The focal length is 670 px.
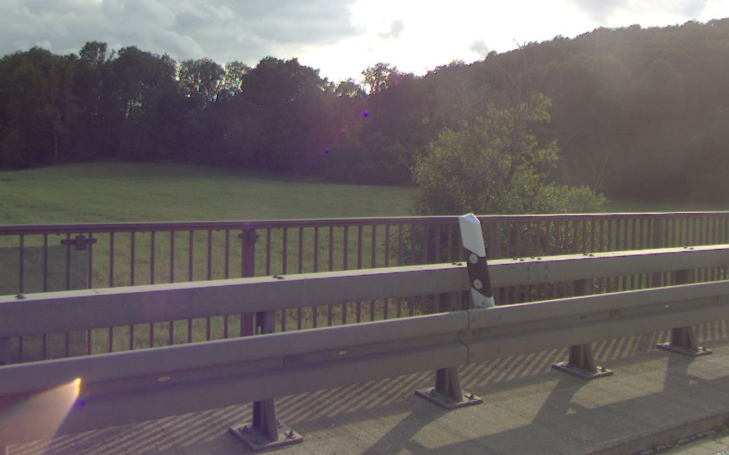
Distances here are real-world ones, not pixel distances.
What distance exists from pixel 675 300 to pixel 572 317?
1.27 m

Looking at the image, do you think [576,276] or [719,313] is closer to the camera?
[576,276]

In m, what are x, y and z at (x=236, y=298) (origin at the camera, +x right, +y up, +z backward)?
(-6.05, -3.21, -30.96)

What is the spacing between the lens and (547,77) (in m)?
15.6

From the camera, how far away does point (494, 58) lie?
1629cm

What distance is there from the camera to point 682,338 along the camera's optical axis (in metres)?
5.88

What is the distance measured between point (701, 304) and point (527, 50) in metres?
10.8

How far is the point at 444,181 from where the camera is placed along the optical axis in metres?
17.4

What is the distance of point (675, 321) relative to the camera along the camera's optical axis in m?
5.96

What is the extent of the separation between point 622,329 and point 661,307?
0.86 metres

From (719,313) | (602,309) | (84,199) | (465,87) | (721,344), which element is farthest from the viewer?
(84,199)

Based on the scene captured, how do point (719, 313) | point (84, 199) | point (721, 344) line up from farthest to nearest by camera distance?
point (84, 199) > point (719, 313) > point (721, 344)

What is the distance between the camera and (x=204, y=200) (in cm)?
7374

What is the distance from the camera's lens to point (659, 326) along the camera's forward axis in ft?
20.5

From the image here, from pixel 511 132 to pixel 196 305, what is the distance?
1728 centimetres

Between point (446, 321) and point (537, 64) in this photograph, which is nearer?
point (537, 64)

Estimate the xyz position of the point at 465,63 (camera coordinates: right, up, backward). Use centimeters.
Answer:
(247, 391, -1677)

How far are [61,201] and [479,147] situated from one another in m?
64.1

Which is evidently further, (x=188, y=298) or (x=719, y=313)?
(x=188, y=298)

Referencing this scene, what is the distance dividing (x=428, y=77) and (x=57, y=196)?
230 ft

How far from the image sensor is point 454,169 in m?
18.0

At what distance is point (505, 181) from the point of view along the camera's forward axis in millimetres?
16212

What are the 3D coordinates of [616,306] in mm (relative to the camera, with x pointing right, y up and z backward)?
(1752, -520, -4996)
